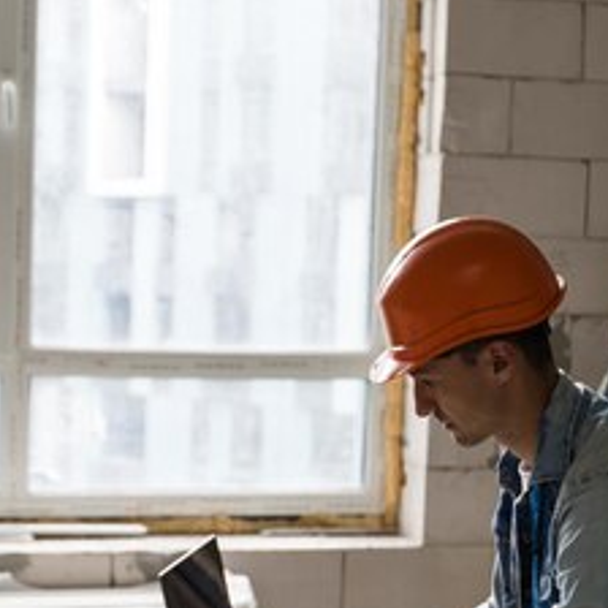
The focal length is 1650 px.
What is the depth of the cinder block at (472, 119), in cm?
419.5
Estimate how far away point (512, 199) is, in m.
4.250
